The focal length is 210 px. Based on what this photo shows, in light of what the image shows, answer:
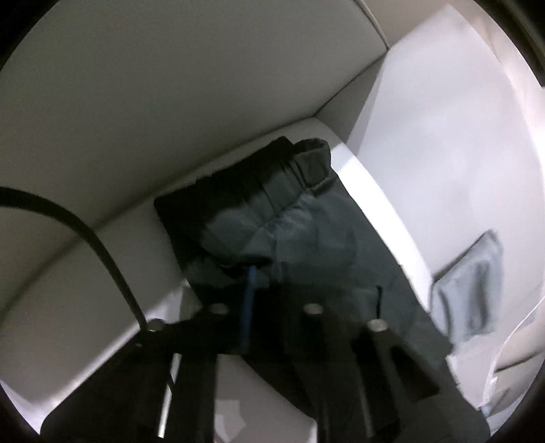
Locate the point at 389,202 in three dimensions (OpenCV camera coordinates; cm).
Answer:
(23.4, -3.4, 36.5)

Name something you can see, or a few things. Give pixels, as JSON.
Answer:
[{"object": "pants", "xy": [290, 225]}]

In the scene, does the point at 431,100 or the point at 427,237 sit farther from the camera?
the point at 427,237

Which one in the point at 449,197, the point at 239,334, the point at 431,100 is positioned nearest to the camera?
the point at 239,334

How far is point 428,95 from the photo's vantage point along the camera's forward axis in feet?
0.776

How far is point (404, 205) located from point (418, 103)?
202mm

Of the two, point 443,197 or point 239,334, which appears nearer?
point 239,334

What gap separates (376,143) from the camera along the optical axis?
32.9 cm

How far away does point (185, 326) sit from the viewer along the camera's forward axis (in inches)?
2.78

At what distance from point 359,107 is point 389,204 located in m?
0.194

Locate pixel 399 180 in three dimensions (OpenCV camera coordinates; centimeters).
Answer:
(24.4, -7.6, 33.9)

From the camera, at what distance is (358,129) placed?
0.335m

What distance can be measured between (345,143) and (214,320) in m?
0.374

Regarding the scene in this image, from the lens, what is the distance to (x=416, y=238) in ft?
1.200

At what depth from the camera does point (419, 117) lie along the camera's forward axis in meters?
0.266

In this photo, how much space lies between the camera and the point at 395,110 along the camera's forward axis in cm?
28.2

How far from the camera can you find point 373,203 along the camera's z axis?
30.8 cm

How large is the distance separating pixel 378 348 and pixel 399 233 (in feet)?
1.100
